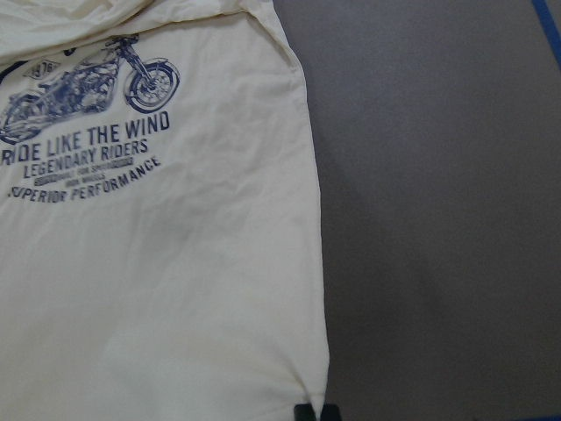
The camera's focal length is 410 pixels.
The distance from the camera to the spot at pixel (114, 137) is 13.6 in.
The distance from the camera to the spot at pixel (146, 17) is 15.0 in.
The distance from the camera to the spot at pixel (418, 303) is 10.7 in.
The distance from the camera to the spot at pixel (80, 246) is 12.6 in.
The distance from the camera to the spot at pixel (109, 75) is 14.5 in.
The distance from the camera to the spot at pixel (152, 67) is 14.3 in.
